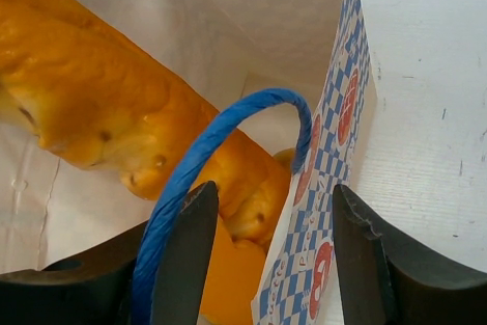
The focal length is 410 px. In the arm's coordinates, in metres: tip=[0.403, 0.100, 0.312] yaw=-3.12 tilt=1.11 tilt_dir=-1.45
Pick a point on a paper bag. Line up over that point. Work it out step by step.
Paper bag: at (280, 22)
Where the gripper would land: (302, 206)
Error right in the picture: about -0.019 m
Error up in the picture: about 0.122 m
Picture right, in the arm's axes = (cos(yaw), sin(yaw)) = (cos(-3.12), sin(-3.12)) = (-1.000, -0.022)
Picture up, in the arm's axes = (-sin(yaw), cos(yaw)) = (0.022, -1.000)
Move = error right * picture right + error up * picture up = -0.019 * (-1.000, -0.022) + 0.122 * (0.022, -1.000) = (0.022, -0.122) m
Goal = tip + move = (0.403, 0.100) + (0.022, -0.122) = (0.425, -0.022) m
Length of the move = sqrt(0.022^2 + (-0.122)^2) = 0.124 m
Already lined up (within 0.02 m)? 0.124 >= 0.02, so no
